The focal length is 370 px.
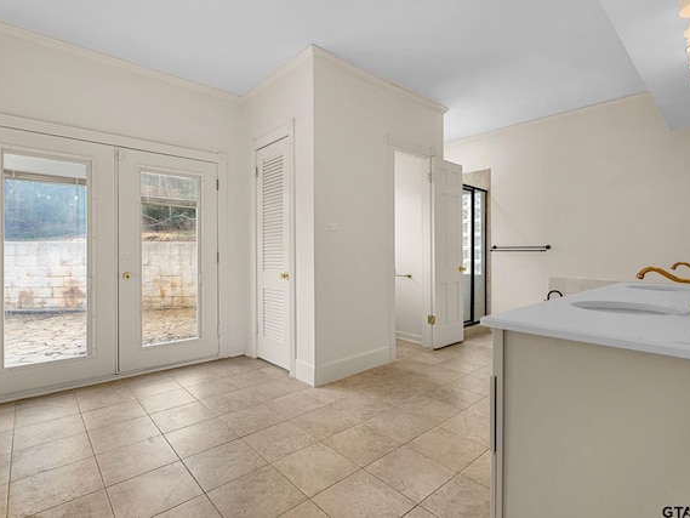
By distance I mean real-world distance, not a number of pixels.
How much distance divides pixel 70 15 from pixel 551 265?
5.28m

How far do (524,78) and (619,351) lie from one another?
3452 millimetres

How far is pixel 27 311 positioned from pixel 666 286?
4.27 m

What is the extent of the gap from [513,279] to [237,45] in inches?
168

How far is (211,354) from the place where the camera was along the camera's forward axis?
12.1 ft

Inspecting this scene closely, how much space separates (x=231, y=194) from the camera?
12.4 feet

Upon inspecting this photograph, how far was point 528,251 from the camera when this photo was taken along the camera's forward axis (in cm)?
486

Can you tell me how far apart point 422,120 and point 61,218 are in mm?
3532

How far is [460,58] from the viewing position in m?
3.24

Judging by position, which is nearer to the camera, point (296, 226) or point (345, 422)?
point (345, 422)

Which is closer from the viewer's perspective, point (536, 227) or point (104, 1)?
point (104, 1)

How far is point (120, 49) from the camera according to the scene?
2938 mm

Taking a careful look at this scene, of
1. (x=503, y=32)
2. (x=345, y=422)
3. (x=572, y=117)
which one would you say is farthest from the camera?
(x=572, y=117)

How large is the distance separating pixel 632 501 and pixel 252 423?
6.40 ft

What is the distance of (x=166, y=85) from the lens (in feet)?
11.1

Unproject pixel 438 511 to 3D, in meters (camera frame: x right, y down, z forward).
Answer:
(0.39, 1.07, 1.56)

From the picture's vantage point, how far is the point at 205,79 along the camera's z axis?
11.4 ft

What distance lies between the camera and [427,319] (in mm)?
4174

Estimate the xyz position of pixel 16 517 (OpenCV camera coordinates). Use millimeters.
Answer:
(-1368, 1074, 1485)

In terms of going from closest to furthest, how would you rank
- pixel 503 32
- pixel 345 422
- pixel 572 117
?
pixel 345 422, pixel 503 32, pixel 572 117

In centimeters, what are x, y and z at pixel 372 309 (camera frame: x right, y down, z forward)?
(26, 48, 347)

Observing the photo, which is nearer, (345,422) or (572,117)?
(345,422)

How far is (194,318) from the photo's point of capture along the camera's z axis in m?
3.58
